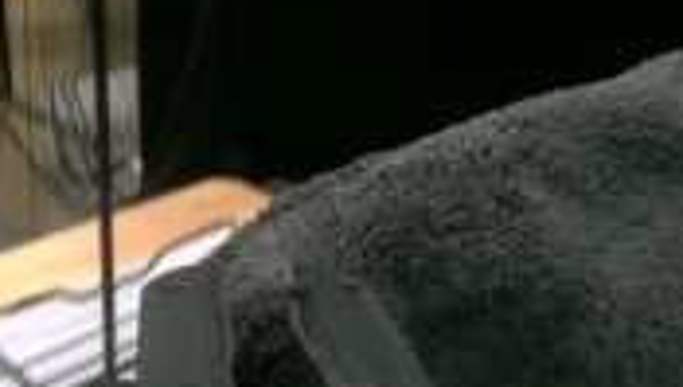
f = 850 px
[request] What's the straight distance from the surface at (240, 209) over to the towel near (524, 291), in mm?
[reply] Close to 580 mm.
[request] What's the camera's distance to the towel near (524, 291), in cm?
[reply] It's roughly 12.8 cm from the lens.
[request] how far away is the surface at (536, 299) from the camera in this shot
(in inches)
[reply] It's about 5.1 in away.
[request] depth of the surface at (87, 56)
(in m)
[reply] 1.733 m from the camera.
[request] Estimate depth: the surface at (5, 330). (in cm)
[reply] I'd say 46.8 cm.
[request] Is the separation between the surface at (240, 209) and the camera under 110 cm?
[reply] Yep
